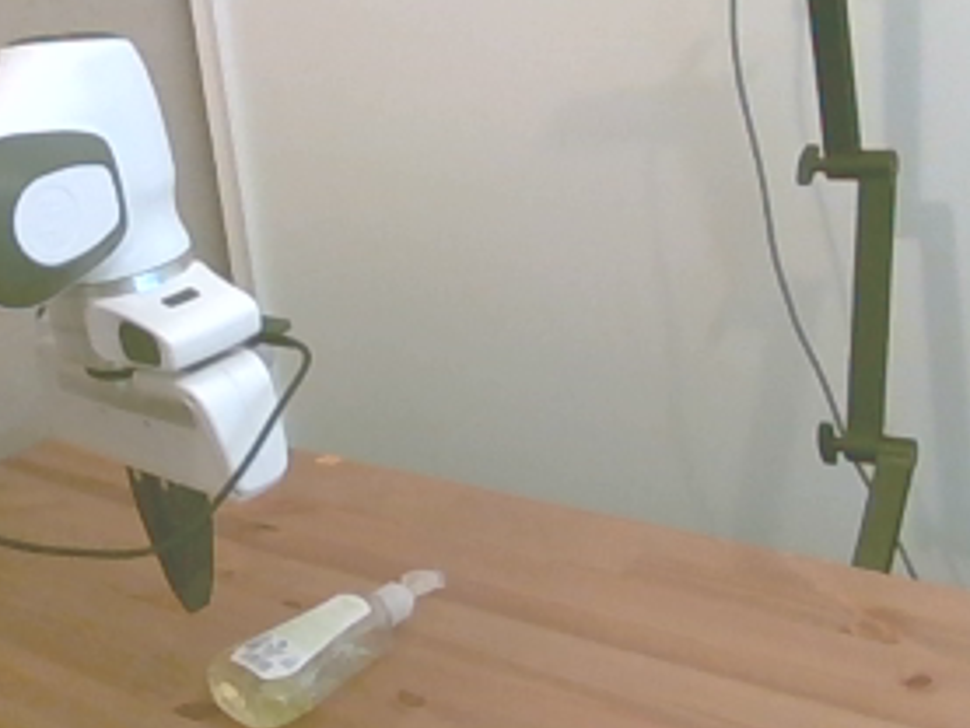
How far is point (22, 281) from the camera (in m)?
0.668
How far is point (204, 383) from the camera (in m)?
0.722
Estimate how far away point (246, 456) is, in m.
0.731
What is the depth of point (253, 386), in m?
0.737
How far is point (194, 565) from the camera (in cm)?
82.3
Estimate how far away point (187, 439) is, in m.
0.754
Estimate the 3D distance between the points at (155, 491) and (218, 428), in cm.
11.3
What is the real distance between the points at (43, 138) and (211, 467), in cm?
19.8
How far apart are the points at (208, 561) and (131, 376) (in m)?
0.136
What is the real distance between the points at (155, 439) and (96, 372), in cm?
5.0
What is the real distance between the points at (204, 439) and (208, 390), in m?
0.034
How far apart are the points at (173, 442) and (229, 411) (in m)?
0.058
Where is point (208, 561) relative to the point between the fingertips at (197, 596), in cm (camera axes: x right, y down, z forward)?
0.7, -2.4, -1.1
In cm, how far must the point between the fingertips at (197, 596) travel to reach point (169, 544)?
4.4
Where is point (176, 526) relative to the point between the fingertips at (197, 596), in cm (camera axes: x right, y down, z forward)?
-0.9, -4.9, -3.3
